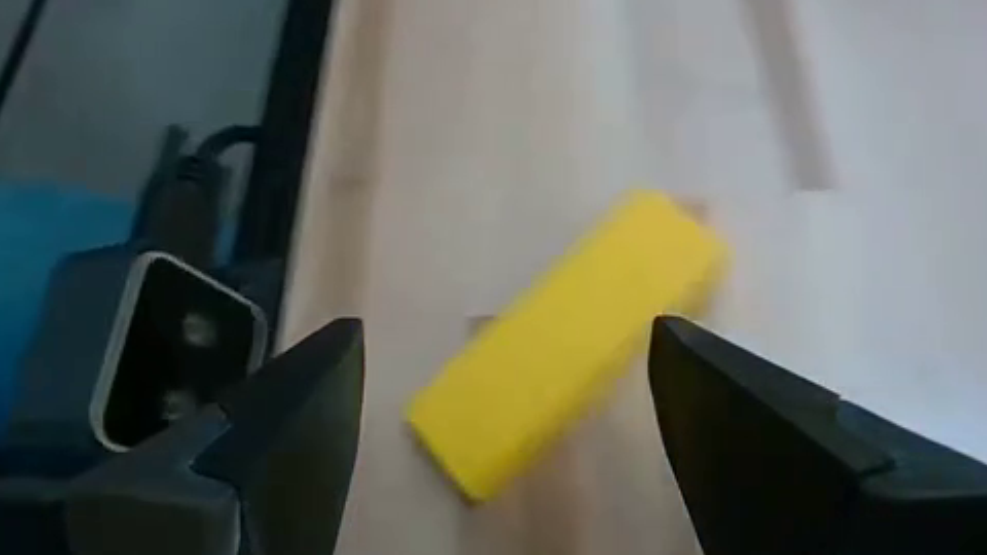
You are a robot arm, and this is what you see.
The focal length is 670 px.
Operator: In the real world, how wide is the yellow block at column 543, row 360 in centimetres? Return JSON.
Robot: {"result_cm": 2.6}
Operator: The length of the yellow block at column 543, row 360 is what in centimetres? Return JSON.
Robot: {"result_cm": 7.5}
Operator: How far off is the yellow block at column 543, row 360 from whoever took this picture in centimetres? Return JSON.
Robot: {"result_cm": 14.2}
